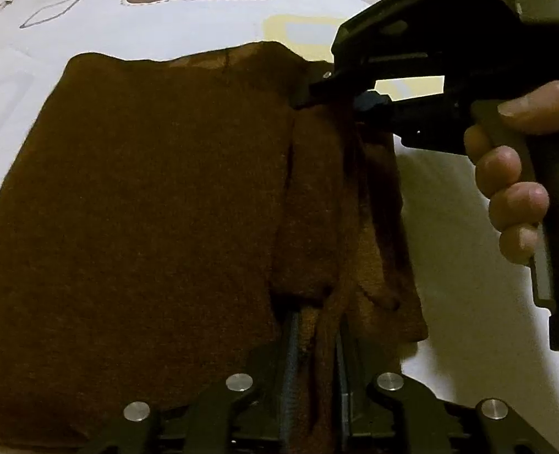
Prompt: How far off is the dark brown knitted garment located at [131, 215] from whoever took this picture?
Response: roughly 13.8 cm

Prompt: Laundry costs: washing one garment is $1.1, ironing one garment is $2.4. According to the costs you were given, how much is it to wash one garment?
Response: $1.1 per garment

Prompt: Measured from the camera, is pixel [55, 398] farther than pixel [124, 10]? True or false?
Response: false

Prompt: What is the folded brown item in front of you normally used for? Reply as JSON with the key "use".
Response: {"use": "being worn as clothing"}

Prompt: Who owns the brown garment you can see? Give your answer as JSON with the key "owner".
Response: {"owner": "can't tell from the photo"}

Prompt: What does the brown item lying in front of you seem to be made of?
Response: It seems to be made of a soft fabric.

